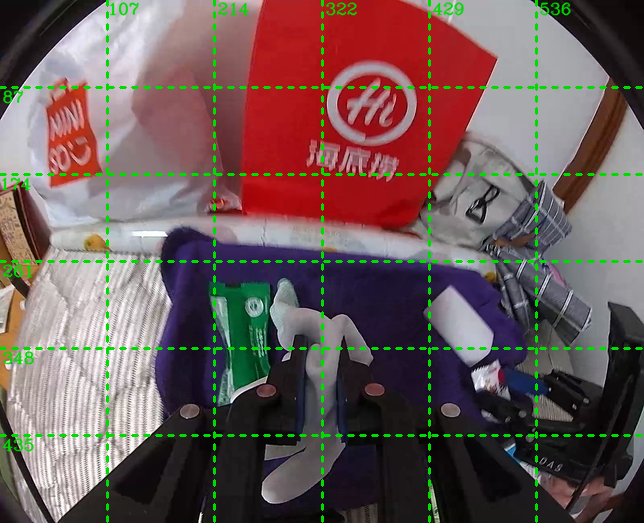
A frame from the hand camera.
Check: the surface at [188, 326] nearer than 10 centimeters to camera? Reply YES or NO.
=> NO
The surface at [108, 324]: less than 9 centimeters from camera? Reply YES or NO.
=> NO
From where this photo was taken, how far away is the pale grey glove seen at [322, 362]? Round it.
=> 10 centimeters
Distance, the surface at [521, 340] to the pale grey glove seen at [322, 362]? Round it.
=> 26 centimeters
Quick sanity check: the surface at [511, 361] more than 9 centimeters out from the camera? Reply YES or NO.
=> YES
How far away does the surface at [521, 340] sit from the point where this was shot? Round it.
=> 21 centimeters
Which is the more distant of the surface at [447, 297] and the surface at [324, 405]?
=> The surface at [447, 297]
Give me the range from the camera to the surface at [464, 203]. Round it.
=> 29 centimeters
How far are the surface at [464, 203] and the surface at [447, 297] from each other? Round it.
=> 16 centimeters
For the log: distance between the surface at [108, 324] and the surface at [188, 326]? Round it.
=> 10 centimeters
